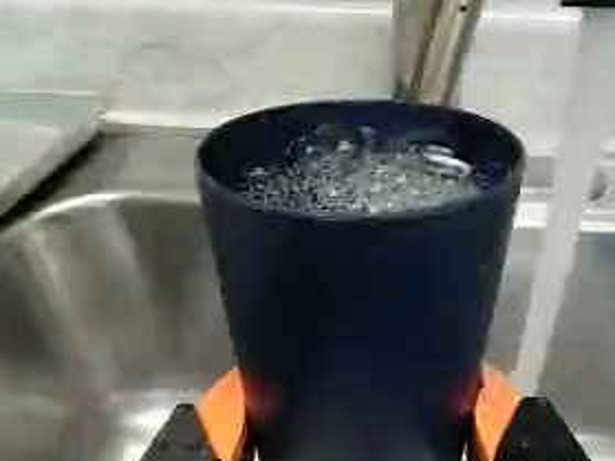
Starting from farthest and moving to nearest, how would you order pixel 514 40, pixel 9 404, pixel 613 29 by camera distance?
pixel 514 40, pixel 9 404, pixel 613 29

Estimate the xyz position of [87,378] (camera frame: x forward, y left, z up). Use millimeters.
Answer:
(401, 165, -113)

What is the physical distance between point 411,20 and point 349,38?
0.122 m

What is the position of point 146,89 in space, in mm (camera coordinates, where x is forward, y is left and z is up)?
(481, 136, 118)

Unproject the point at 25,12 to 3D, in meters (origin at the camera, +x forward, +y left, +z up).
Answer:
(0.471, 0.228, 0.175)

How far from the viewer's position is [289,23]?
1.419 ft

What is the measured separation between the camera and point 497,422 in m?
0.128

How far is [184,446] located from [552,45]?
0.393 meters

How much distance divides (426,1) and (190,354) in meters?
0.316

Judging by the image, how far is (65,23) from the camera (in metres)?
0.469

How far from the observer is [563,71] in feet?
1.315

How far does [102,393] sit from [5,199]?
0.161 m

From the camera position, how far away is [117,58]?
18.66 inches

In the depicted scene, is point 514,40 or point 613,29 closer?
point 613,29

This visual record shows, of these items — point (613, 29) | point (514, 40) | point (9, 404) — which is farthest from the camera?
point (514, 40)

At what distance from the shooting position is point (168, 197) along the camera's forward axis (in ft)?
1.268

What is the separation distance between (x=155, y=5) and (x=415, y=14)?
9.32 inches

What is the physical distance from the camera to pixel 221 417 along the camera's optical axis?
139mm

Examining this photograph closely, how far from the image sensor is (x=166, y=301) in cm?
42.4

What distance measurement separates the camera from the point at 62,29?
472mm

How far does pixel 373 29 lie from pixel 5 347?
0.340 m
